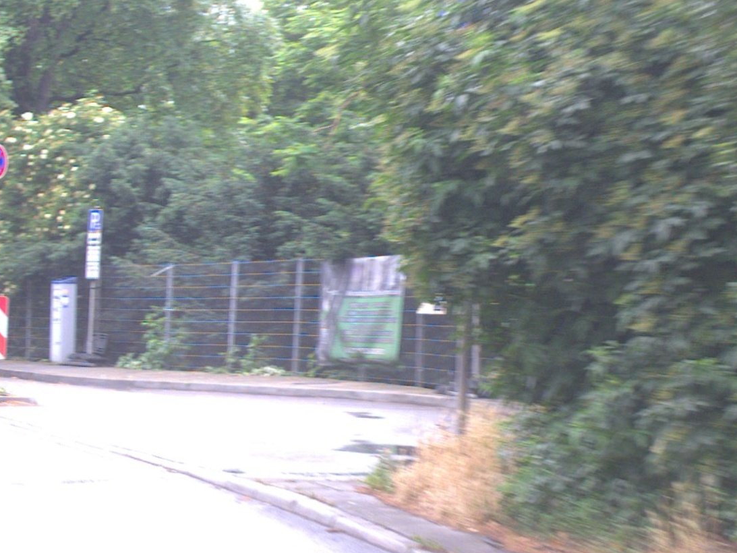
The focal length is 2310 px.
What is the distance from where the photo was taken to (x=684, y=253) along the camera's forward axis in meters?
11.7

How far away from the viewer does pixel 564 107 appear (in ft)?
37.9

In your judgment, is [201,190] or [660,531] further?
[201,190]

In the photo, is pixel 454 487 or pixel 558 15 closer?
pixel 558 15

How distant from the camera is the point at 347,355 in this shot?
119ft

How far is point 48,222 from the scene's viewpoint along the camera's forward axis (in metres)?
46.4

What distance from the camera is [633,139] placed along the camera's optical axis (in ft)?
38.6

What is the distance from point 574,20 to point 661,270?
160 centimetres

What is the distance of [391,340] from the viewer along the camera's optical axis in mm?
34300

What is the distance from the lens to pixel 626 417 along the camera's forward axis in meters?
11.7

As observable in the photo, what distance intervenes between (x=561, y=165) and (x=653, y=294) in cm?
81

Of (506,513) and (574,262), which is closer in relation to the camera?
(574,262)

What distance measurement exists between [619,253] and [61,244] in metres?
33.6

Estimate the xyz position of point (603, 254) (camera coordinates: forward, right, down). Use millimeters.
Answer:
(12003, 1222, -113)

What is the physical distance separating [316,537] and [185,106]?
43092mm

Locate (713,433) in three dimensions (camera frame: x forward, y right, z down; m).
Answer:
(11.35, 1.69, 0.76)

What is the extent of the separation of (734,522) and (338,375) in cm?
2596

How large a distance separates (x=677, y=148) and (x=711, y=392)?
1233mm

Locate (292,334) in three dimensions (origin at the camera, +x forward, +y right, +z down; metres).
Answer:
(40.85, -1.33, 1.02)

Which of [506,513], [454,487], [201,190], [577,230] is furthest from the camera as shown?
[201,190]

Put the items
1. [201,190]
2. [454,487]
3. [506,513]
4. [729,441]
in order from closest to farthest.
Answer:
[729,441]
[506,513]
[454,487]
[201,190]

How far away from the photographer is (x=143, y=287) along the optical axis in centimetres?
4448

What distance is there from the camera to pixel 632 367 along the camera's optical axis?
11.8m
